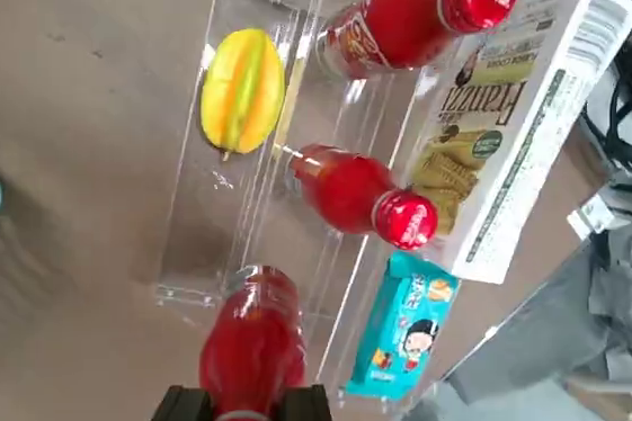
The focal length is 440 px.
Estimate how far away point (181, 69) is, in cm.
40.6
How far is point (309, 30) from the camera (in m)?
0.415
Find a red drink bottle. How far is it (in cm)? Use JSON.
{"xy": [347, 186], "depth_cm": 25.9}
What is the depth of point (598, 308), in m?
0.934
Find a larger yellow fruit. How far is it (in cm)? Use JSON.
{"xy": [242, 93], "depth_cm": 36.1}
